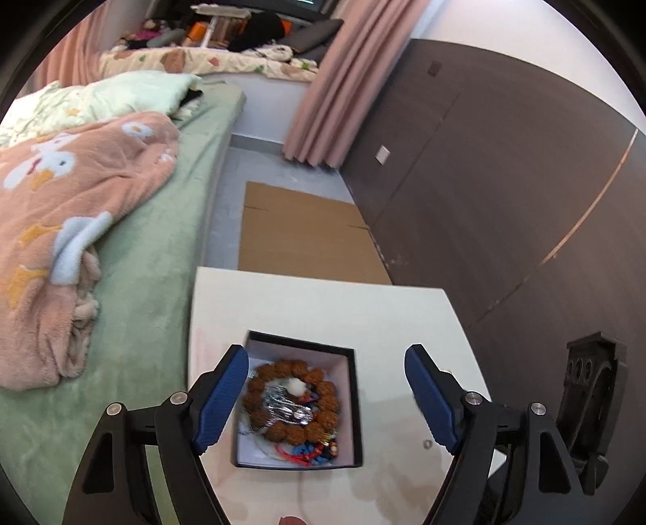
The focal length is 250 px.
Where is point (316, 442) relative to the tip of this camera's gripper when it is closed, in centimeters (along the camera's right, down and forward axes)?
(-0.7, 11.6, 6.6)

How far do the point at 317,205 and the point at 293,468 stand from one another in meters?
1.319

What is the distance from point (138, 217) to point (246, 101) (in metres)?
1.392

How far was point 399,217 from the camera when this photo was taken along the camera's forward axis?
1.127 m

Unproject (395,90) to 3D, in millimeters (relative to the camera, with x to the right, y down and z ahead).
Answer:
(428, -1155, 1141)

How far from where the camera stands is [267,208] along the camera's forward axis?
1.148 metres

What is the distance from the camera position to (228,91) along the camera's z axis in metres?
0.903

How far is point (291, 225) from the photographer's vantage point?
3.738ft

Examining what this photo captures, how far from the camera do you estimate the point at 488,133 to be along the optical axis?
25.61 inches

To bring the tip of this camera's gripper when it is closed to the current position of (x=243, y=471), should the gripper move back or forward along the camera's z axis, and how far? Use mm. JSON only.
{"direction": "forward", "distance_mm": 37}

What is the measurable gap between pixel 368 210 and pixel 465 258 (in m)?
0.722

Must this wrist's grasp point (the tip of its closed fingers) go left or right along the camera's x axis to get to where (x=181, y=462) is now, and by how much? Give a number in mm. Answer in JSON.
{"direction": "left", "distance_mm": 38}

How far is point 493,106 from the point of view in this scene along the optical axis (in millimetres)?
602

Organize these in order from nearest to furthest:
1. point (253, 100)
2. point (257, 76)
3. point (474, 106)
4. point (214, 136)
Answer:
point (214, 136)
point (474, 106)
point (257, 76)
point (253, 100)

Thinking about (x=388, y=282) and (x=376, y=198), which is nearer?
(x=388, y=282)

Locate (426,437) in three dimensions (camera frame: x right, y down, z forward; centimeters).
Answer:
(13.3, 20.4, 25.7)

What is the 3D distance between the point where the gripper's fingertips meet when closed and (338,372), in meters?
0.125

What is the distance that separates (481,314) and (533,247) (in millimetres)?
283

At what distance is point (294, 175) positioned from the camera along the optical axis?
1.472 metres

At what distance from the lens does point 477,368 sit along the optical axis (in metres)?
0.364

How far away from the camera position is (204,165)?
0.456 meters

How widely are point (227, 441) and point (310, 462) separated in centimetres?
7.9

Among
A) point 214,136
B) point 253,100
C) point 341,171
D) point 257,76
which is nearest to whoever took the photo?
point 214,136

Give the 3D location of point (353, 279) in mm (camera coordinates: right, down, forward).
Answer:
(124, -6, 1069)

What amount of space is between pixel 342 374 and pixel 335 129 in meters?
1.555

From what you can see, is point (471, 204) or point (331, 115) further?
point (331, 115)

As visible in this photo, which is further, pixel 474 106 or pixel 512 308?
pixel 474 106
